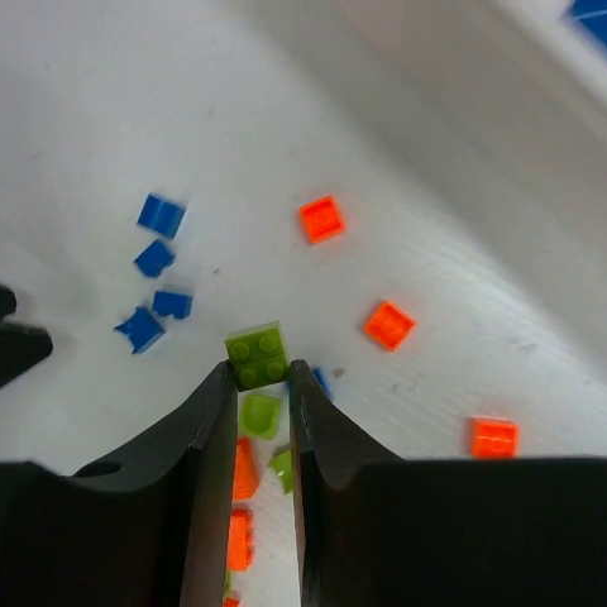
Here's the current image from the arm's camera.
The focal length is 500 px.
Is the orange cube seen at (495, 436) closer to the image's right edge than to its left edge?
1. yes
2. no
1
If the two objects switched spots, which would shift right in the camera's view, the orange lego seen at (387, 325) or the green cube seen at (261, 410)?
1. the green cube
2. the orange lego
1
If I exchange the positions of the orange cube seen at (495, 436) and the orange lego seen at (387, 325), which way does the orange cube seen at (495, 436) travel in this photo, right or left?
1. right
2. left
2
